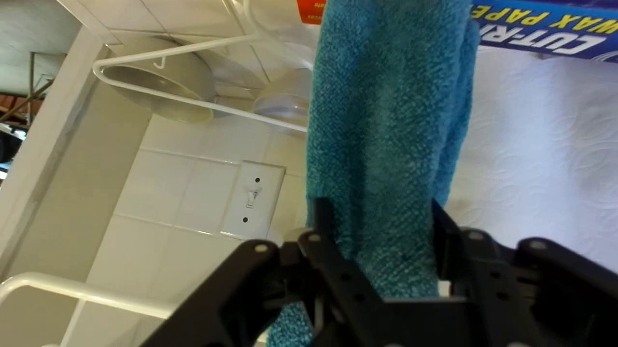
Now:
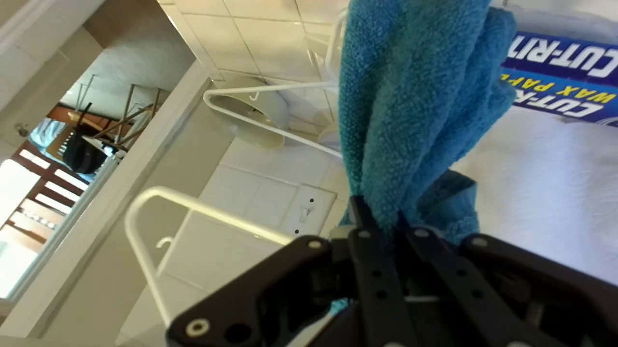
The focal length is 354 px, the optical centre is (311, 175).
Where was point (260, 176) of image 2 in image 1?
[192, 157]
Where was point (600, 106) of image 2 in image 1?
[603, 38]
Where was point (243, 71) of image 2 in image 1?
[142, 29]
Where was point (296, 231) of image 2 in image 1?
[245, 219]
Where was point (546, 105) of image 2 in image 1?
[533, 42]
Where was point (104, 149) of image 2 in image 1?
[15, 133]
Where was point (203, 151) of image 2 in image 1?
[116, 135]
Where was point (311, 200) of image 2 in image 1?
[256, 180]
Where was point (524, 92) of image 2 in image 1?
[508, 29]
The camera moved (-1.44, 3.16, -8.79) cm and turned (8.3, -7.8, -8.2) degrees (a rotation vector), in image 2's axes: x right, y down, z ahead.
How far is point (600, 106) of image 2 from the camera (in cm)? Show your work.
Same point in image 1: (603, 38)
Lens distortion: small
With the camera's turn undone = (603, 38) rotated by (-8.3, 7.8, 8.2) degrees = (696, 130)
Parallax in x = 696 - 600 = 96 px
Pixels from centre = 696 - 311 = 385 px
Depth = (focal length × move right - pixels from centre × move ahead) / parallax = (354 × (-1.44) - 385 × (-8.79)) / 96 = (-509.76 - (-3384.15)) / 96 = 2874.39 / 96 = 29.9 cm
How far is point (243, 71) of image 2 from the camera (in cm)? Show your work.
Same point in image 1: (142, 29)
Lens distortion: small
With the camera's turn undone = (142, 29) rotated by (-8.3, 7.8, 8.2) degrees = (221, 74)
Parallax in x = 221 - 243 = -22 px
Pixels from centre = 221 - 311 = -90 px
Depth = (focal length × move right - pixels from centre × move ahead) / parallax = (354 × (-1.44) - (-90) × (-8.79)) / (-22) = (-509.76 - 791.1) / (-22) = -1300.86 / (-22) = 59.1 cm
